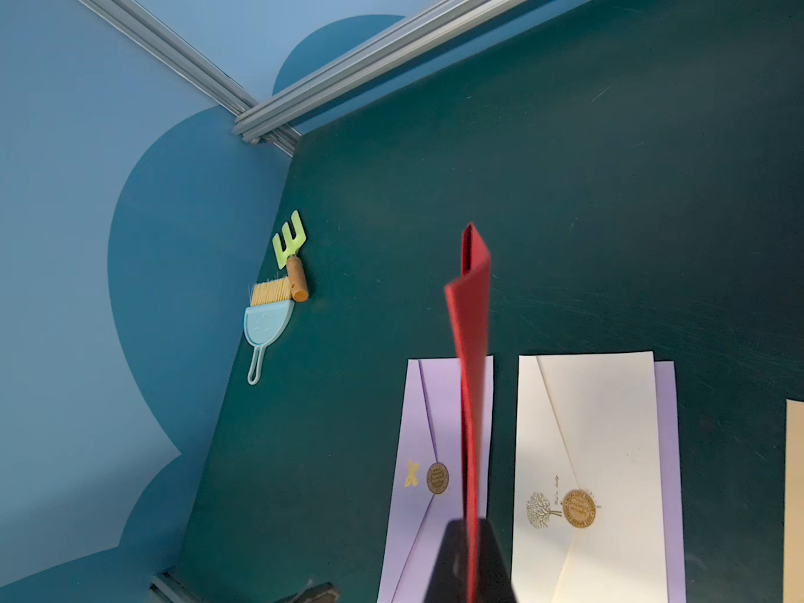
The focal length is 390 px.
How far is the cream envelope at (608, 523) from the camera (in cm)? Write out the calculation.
True size ≈ 11.2 cm
Endpoints: (514, 529), (662, 521)
Apparent size = sqrt((662 - 514)^2 + (529 - 521)^2) = 148 px
Depth = focal length * true size / apparent size = 390 * 11.2 / 148 = 29.5 cm
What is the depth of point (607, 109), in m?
0.40
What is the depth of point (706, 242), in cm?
31.0
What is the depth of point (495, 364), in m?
0.38
